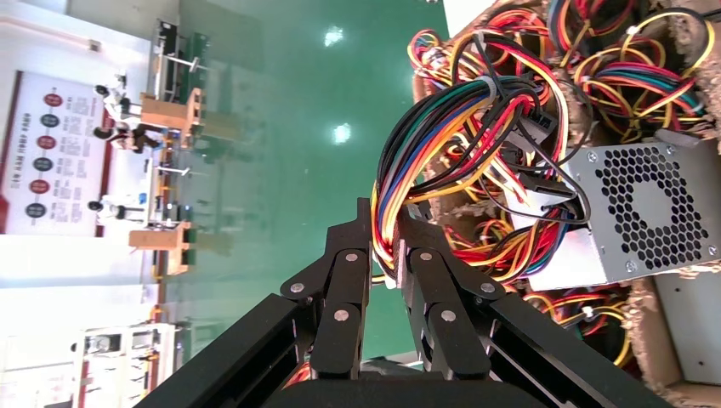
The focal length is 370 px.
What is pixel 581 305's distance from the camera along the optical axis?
304mm

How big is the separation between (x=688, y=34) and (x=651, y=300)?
19.9cm

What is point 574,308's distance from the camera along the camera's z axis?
0.305 m

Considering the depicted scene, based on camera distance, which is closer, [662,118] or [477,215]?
[662,118]

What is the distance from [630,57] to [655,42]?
0.021 metres

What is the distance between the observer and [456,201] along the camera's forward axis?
0.433 meters

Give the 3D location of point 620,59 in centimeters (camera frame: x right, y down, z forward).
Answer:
(20.4, -11.8, 28.8)

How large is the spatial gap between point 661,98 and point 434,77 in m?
0.243

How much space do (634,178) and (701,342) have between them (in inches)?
5.65

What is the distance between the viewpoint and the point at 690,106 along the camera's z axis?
25.5 centimetres

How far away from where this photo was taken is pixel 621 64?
27.9 centimetres

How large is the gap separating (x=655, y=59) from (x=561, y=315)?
219 mm

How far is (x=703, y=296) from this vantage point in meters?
0.279

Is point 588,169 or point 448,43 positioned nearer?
point 588,169

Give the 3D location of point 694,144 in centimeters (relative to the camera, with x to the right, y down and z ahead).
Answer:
(21.6, -4.2, 23.8)

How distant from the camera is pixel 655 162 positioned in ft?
0.851

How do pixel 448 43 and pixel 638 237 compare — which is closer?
pixel 638 237

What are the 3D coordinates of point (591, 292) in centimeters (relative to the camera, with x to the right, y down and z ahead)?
(19.1, 7.0, 30.6)

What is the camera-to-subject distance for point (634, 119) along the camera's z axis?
279mm

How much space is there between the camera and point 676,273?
0.960 feet

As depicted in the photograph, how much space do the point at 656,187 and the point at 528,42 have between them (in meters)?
0.194
